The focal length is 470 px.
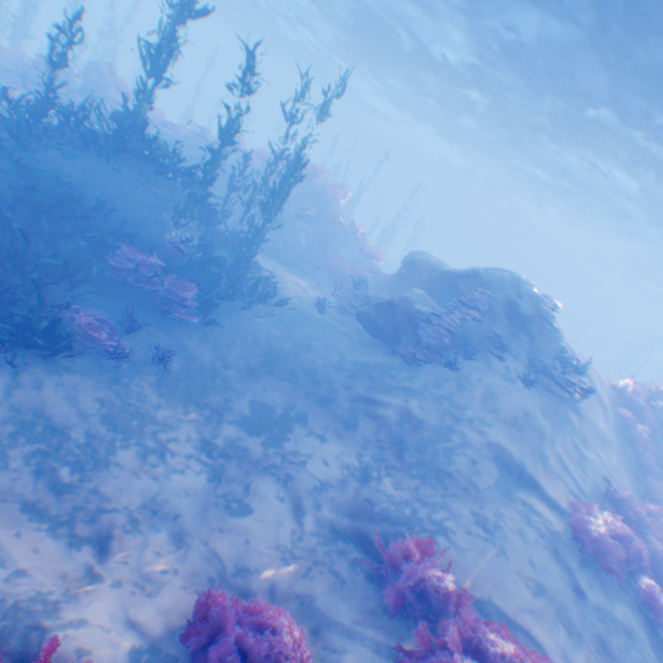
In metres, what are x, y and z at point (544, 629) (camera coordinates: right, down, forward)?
(3.53, 4.91, 7.97)

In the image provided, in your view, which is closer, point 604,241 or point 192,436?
point 192,436

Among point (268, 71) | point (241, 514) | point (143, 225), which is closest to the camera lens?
point (241, 514)

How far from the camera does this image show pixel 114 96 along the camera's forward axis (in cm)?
2116

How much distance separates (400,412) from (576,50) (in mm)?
15035

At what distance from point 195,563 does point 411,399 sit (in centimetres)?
620

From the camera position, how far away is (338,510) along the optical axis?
8882 mm

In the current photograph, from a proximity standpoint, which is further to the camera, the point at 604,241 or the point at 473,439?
the point at 604,241

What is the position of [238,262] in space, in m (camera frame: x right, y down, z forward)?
(-2.76, -2.10, 14.10)

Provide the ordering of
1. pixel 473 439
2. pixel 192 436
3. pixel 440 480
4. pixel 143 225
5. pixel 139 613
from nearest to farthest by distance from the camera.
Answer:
pixel 139 613
pixel 192 436
pixel 440 480
pixel 473 439
pixel 143 225

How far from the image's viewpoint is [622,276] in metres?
61.4

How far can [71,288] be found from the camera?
1015 cm

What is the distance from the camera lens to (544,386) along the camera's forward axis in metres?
13.6

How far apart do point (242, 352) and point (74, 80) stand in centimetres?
2020

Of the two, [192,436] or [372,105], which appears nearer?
[192,436]

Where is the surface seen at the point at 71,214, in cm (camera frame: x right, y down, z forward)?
(-606, -275, 1106)

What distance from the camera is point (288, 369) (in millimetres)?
11911

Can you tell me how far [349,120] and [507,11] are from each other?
176 ft

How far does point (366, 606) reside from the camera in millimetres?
7273

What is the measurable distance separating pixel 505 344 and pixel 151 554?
10653mm

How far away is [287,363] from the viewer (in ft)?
39.7

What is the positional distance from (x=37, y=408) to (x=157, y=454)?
2080 millimetres

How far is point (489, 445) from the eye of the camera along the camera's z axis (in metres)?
11.0
